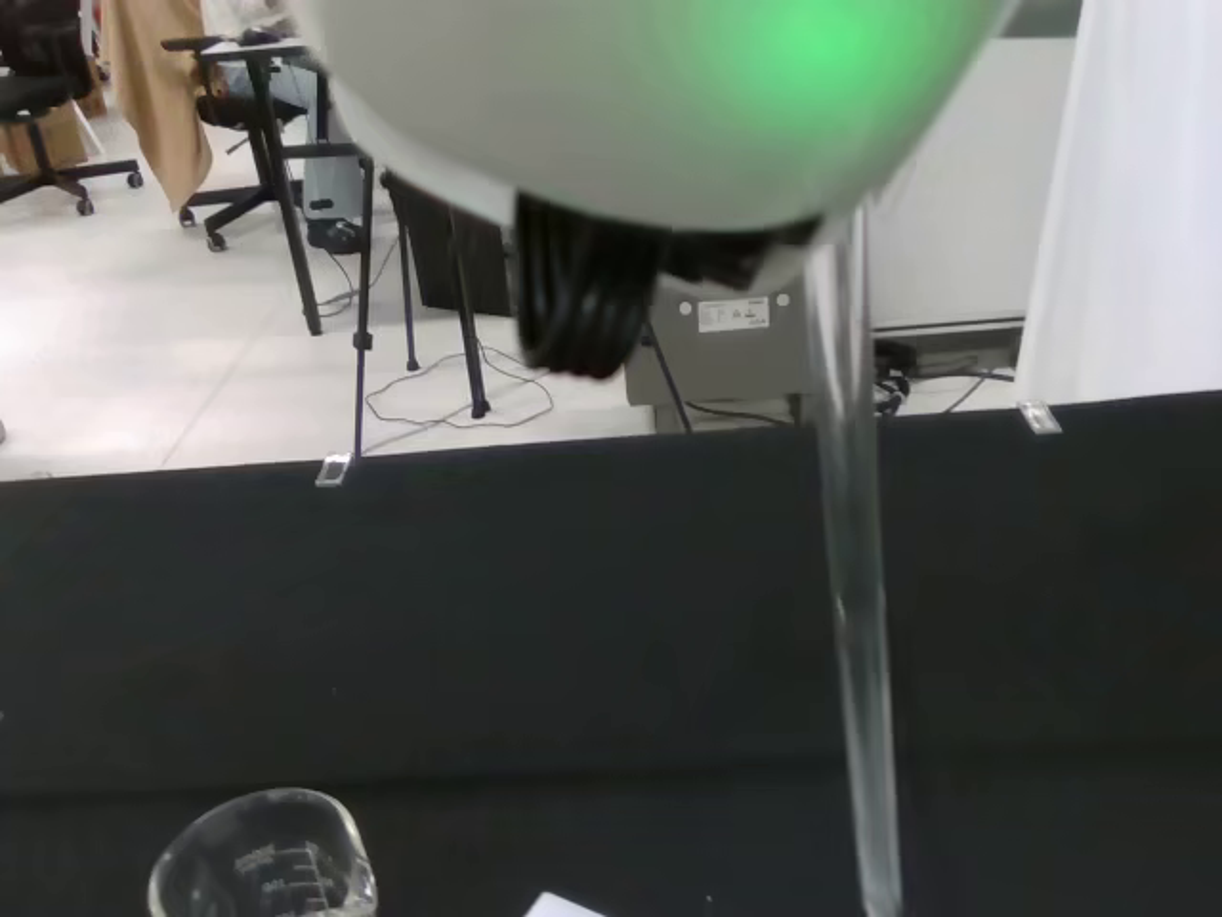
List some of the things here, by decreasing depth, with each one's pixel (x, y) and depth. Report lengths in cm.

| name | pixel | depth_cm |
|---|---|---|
| black office chair | [44, 56] | 408.8 |
| brown cloth | [157, 90] | 381.2 |
| black office chair | [233, 113] | 370.0 |
| gray box | [713, 352] | 232.0 |
| white curtain | [1127, 300] | 138.4 |
| clear glass beaker | [273, 853] | 42.6 |

